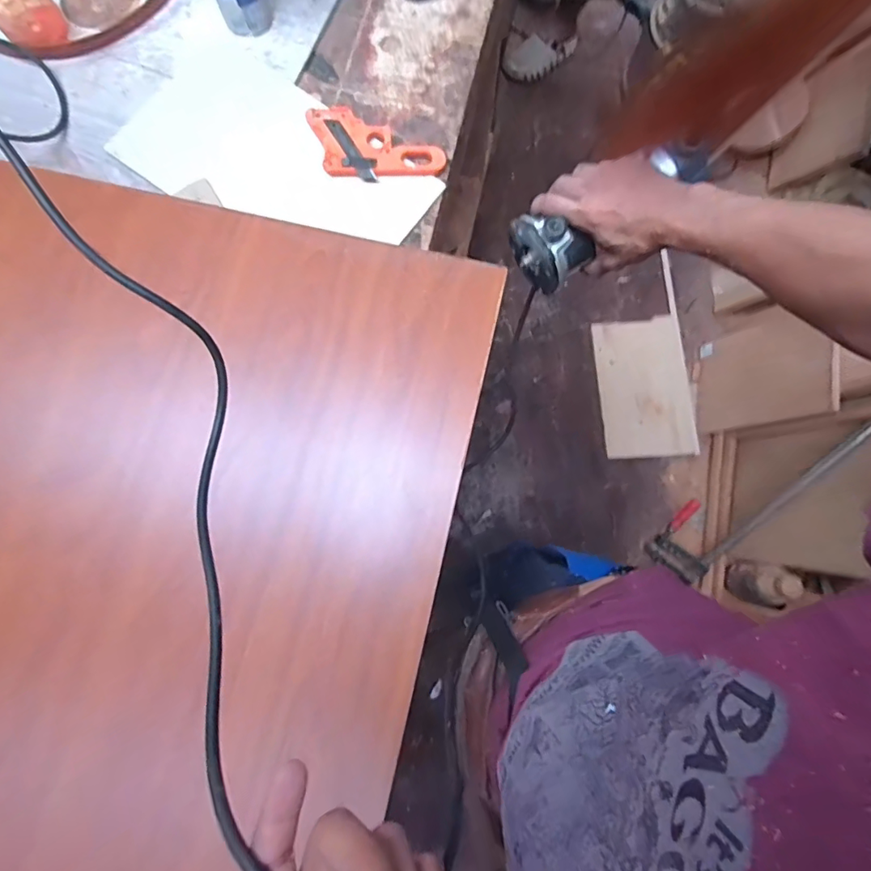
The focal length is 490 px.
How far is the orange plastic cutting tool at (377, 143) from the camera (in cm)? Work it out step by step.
Opposite edges: (306, 112), (442, 172)
Real size across the line of sight ≈ 19.0 cm
Size in pixels = √((442 - 306)² + (172 - 112)²) = 149 px
Distance = focal length · real size / size in pixels = 490 · 19.0 / 149 = 62.5 cm
